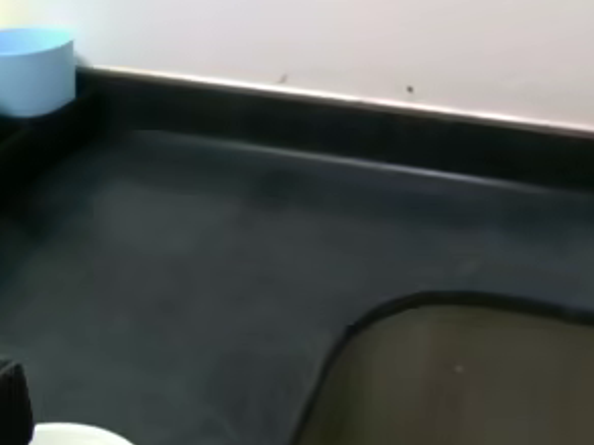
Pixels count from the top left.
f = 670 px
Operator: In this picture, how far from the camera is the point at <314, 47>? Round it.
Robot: roughly 50 centimeters
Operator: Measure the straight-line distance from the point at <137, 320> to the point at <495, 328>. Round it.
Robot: roughly 19 centimeters
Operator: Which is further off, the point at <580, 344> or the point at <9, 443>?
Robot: the point at <580, 344>
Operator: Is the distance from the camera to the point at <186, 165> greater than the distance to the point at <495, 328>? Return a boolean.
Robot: true
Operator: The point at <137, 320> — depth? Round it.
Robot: roughly 37 centimeters
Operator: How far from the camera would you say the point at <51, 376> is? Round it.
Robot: roughly 33 centimeters
